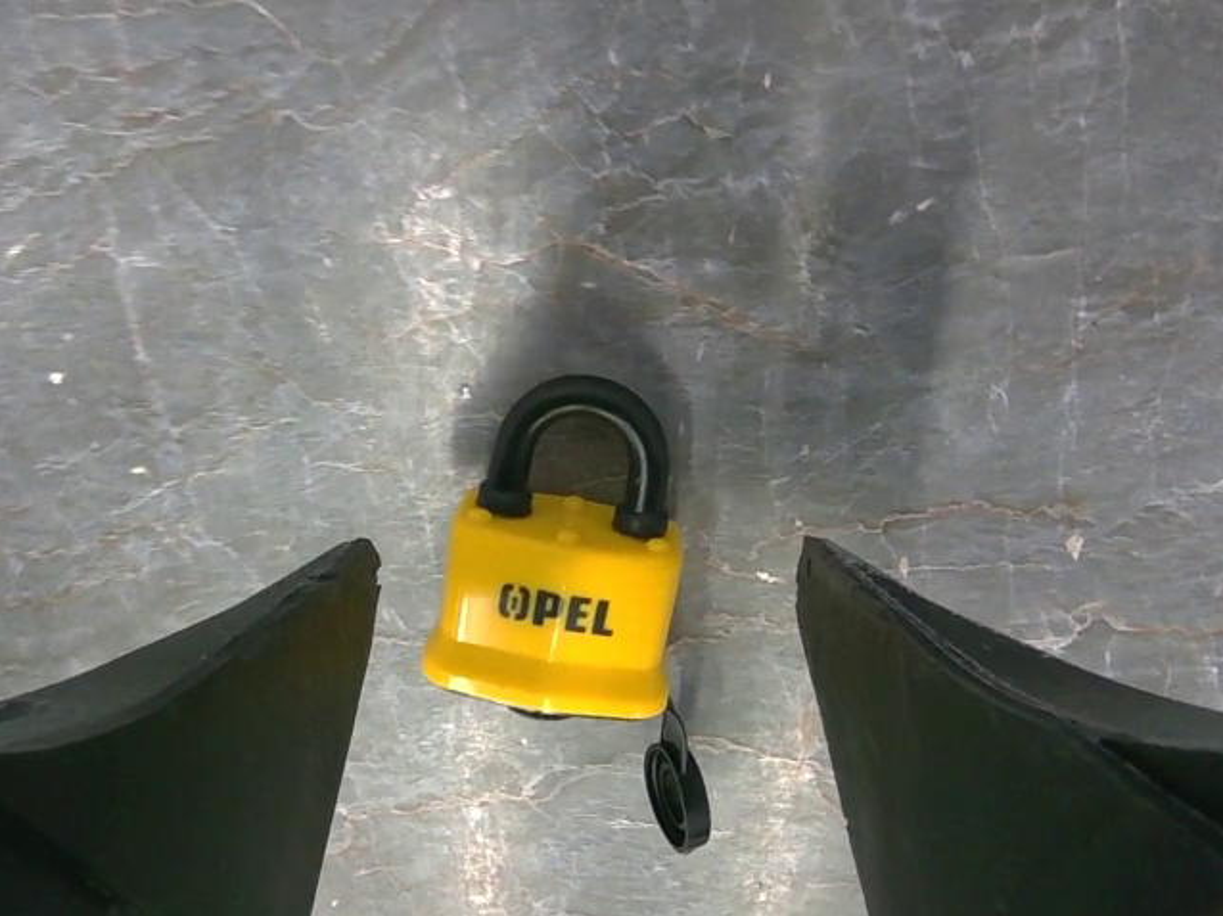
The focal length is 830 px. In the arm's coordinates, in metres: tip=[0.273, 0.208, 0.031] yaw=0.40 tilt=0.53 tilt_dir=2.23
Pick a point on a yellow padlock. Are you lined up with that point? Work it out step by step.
Yellow padlock: pixel (560, 604)
Spot straight below the gripper: (586, 555)
Offset right in the picture: about -0.004 m
Offset up in the picture: about -0.010 m
Picture right, in the arm's axes = (cos(yaw), sin(yaw)) = (cos(0.40), sin(0.40)) = (0.921, 0.389)
Picture up, in the arm's axes = (-sin(yaw), cos(yaw)) = (-0.389, 0.921)
Move = offset right * picture right + offset up * picture up = -0.004 * (0.921, 0.389) + (-0.010) * (-0.389, 0.921) = (0.000, -0.011) m
New position = tip + move = (0.273, 0.208) + (0.000, -0.011) = (0.273, 0.197) m
Distance to move = sqrt(0.000^2 + (-0.011)^2) = 0.011 m
Lined up (within 0.02 m)? 0.011 < 0.02, so yes
